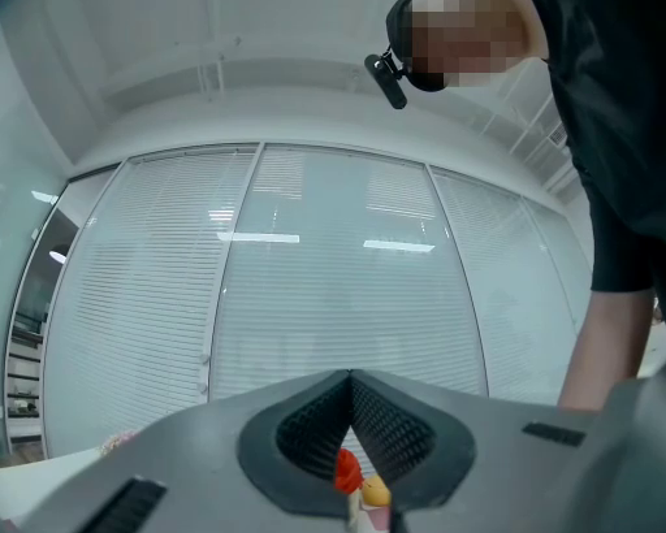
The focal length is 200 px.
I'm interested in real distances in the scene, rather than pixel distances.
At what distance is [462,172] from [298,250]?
1.36 metres

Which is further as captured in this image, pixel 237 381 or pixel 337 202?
pixel 337 202

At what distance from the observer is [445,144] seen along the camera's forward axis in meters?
1.41

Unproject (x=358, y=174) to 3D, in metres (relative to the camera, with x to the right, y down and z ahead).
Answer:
(0.142, -0.532, 1.068)

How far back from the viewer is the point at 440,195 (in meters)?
1.08

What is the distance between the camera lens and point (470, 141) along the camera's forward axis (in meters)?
1.57

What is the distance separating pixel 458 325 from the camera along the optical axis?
746 millimetres

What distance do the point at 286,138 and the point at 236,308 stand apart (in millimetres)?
1095

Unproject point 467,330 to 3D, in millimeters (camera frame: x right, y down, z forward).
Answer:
(600, 289, 739)

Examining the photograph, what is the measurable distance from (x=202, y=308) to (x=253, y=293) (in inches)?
8.17

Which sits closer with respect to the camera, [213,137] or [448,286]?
[448,286]

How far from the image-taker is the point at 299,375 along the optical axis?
2.013ft

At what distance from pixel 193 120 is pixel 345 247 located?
1.68 m

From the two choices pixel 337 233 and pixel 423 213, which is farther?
pixel 423 213

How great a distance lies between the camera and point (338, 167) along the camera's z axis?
107.8cm

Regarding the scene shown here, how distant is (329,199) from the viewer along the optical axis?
37.72 inches

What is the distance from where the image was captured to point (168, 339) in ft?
1.97

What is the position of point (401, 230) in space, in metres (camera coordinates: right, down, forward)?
(0.337, -0.179, 0.927)

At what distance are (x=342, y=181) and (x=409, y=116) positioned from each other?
4.303ft

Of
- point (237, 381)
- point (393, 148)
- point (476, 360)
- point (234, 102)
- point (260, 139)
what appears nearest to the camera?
point (237, 381)

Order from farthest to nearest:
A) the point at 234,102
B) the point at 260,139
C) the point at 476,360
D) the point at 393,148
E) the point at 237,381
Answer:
the point at 234,102 > the point at 393,148 > the point at 260,139 > the point at 476,360 > the point at 237,381

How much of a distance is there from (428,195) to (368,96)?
4.808 feet

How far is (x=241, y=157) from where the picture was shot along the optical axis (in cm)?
105.7
